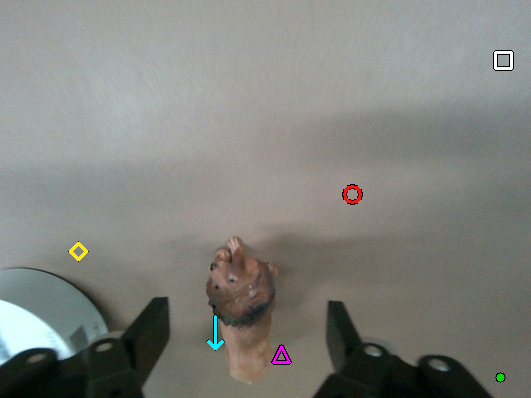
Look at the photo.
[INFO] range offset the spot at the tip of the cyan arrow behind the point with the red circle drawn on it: 3 cm.
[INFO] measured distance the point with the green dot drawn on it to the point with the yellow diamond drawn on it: 31 cm.
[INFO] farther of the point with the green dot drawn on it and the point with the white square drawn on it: The point with the green dot drawn on it.
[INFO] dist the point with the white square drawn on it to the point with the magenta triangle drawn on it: 23 cm.
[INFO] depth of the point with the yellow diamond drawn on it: 22 cm.
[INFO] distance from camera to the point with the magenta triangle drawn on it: 23 cm.
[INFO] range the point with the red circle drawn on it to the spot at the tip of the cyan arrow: 15 cm.
